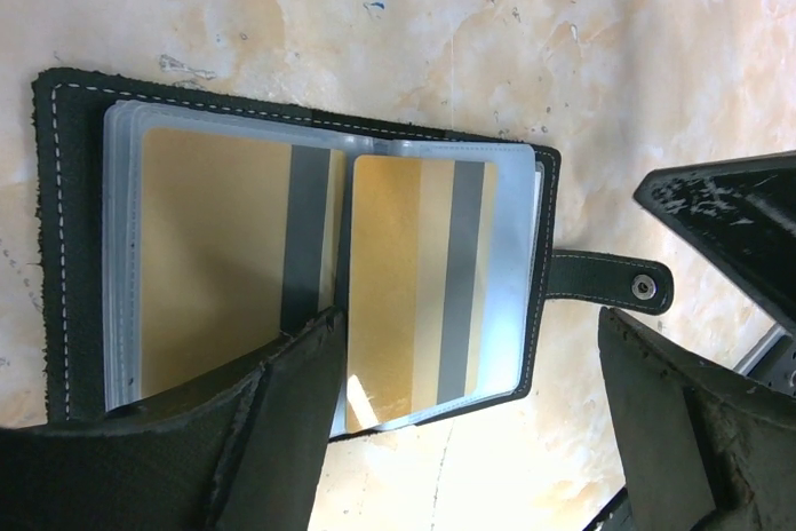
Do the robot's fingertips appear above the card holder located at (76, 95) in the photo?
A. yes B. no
B. no

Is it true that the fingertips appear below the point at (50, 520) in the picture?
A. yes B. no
B. no

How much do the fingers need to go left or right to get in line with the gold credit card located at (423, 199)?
0.015 m to the left

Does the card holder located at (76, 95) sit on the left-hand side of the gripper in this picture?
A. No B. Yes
B. Yes

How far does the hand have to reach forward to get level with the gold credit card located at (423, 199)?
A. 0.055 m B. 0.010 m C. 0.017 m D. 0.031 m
D. 0.031 m

